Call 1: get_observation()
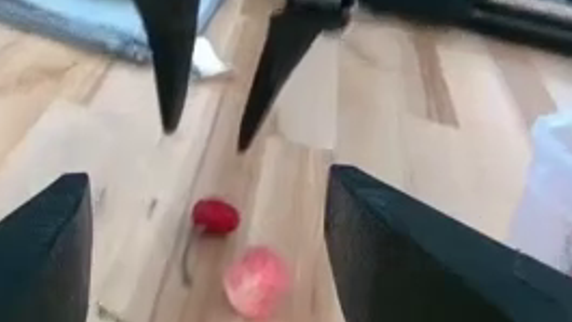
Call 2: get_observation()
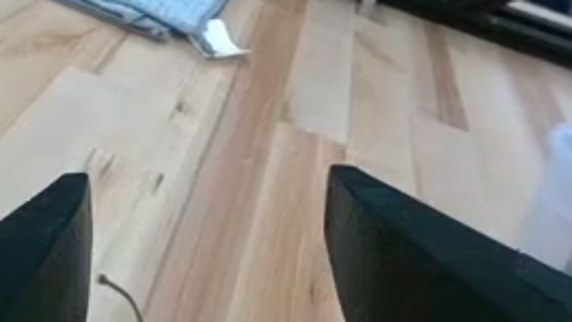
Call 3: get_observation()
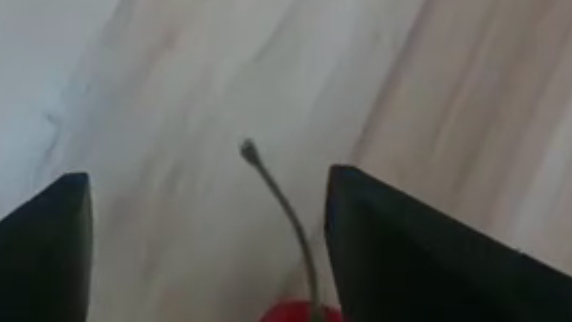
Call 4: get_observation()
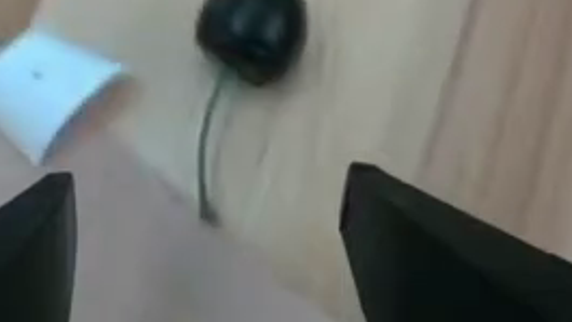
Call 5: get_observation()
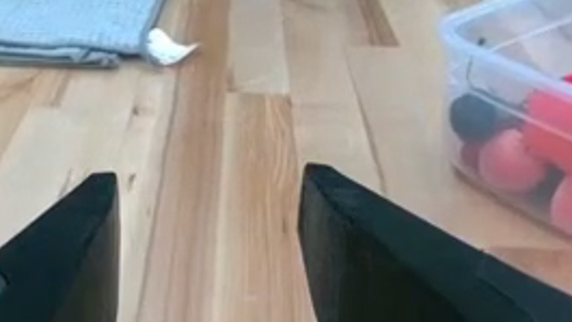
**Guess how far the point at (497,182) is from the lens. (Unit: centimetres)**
39.9

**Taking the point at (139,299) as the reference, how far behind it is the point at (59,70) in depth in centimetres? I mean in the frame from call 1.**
14.1

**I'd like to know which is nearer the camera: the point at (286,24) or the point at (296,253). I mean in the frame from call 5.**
point at (296,253)

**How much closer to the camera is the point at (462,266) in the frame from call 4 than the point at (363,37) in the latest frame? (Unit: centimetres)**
49.4

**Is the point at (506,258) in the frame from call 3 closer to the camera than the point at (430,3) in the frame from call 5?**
Yes.

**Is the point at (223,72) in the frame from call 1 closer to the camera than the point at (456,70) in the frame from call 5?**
No.

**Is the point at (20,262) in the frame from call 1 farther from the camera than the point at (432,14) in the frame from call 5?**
No.

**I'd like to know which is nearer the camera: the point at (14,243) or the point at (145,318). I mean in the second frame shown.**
point at (14,243)

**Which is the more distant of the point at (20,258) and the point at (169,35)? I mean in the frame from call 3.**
point at (169,35)

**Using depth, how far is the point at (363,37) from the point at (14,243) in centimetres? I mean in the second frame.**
55.4

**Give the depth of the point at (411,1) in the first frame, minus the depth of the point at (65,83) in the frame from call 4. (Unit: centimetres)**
13.1

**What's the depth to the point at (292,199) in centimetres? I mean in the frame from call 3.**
13.7

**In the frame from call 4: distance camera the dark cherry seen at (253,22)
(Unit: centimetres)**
15.1

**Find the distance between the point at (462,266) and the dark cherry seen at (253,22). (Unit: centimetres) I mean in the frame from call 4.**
8.6

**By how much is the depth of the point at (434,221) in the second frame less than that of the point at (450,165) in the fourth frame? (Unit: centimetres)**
6.8

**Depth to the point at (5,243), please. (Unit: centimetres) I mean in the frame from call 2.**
7.6

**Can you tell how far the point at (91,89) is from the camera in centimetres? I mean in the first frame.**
43.1

